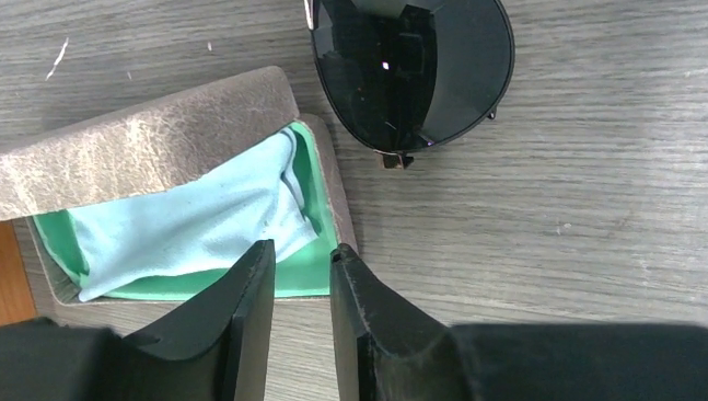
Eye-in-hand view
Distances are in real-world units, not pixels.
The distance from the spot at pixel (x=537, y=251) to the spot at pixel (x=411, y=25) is 8.2 cm.
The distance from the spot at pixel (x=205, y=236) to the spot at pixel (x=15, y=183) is 8.4 cm.
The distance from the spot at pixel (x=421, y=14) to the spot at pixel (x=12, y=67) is 19.8 cm.
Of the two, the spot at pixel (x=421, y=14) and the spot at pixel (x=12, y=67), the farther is the spot at pixel (x=12, y=67).
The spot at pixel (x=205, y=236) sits 18.7 cm from the camera.
